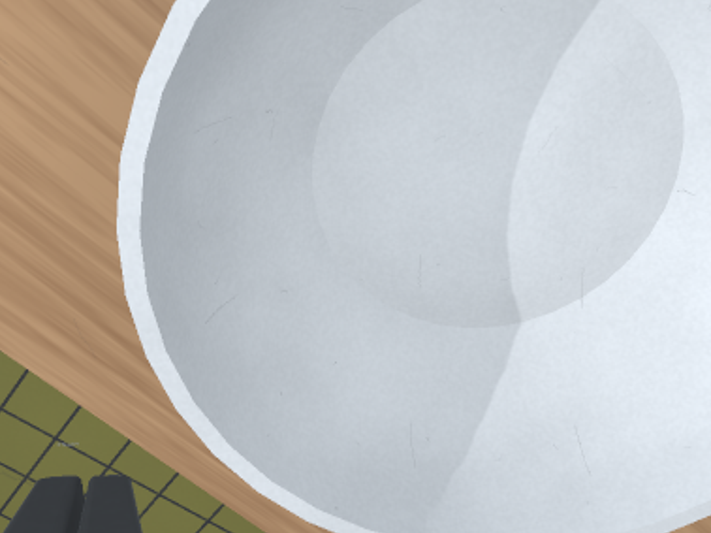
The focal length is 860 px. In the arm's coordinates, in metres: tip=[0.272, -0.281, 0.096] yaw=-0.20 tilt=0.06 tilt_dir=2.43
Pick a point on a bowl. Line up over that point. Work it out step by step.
Bowl: at (512, 194)
Where the gripper would land: (162, 238)
Offset right in the image ≈ 0.059 m
Offset up in the image ≈ 0.011 m
Image right, in the arm's axes = (cos(yaw), sin(yaw)) = (cos(-0.20), sin(-0.20)) = (0.980, -0.199)
Image up, in the arm's axes = (-sin(yaw), cos(yaw)) = (0.199, 0.980)
Move = offset right × image right + offset up × image up = 0.059 × (0.980, -0.199) + 0.011 × (0.199, 0.980) = (0.060, -0.001) m
Goal = tip + move = (0.272, -0.281) + (0.060, -0.001) = (0.332, -0.282) m
Length of the move = √(0.060² + (-0.001)²) = 0.060 m
Already lined up (within 0.02 m)? 0.060 ≥ 0.02, so no
